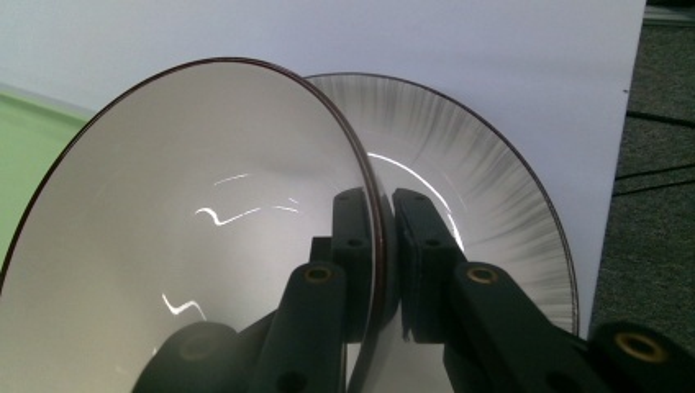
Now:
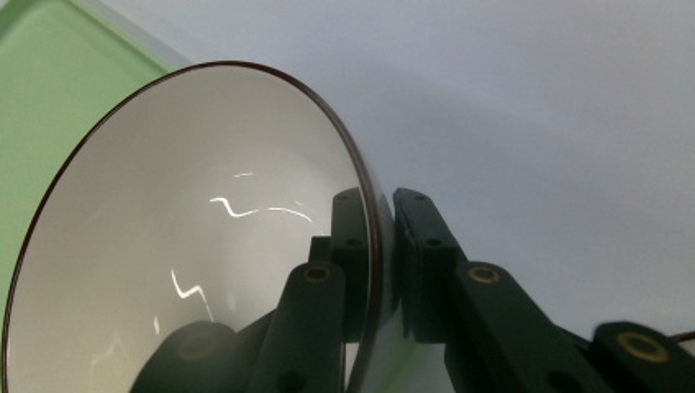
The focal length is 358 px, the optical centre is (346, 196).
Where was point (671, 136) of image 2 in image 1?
[273, 48]
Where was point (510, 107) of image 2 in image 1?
[198, 55]
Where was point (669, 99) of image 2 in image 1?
[273, 31]
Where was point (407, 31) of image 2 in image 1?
[144, 30]
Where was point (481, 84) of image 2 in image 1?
[183, 47]
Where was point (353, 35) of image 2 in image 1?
[112, 39]
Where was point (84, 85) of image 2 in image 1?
out of view
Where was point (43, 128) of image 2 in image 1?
out of view
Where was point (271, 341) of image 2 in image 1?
on the gripper
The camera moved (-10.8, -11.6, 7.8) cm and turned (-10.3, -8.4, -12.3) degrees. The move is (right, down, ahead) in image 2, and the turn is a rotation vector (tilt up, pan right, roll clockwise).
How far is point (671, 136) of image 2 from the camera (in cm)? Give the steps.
Match in image 1: (273, 48)
Lens distortion: small
Without the rotation = (273, 48) rotated by (10.3, 8.4, 12.3) degrees = (365, -39)
Disparity in x = 365 − 671 = -306 px
Pixels from centre = 365 − 346 = 19 px
Depth = (focal length × move right − pixels from centre × move ahead) ÷ disparity = (358 × (-10.8) − 19 × 7.8) ÷ (-306) = (-3866.4 − 148.2) ÷ (-306) = -4014.6 ÷ (-306) = 13.1 cm
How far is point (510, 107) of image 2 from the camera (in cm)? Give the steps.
Match in image 1: (198, 55)
Lens distortion: small
Without the rotation = (198, 55) rotated by (10.3, 8.4, 12.3) degrees = (286, -43)
Disparity in x = 286 − 510 = -224 px
Pixels from centre = 286 − 346 = -60 px
Depth = (focal length × move right − pixels from centre × move ahead) ÷ disparity = (358 × (-10.8) − (-60) × 7.8) ÷ (-224) = (-3866.4 − (-468)) ÷ (-224) = -3398.4 ÷ (-224) = 15.2 cm
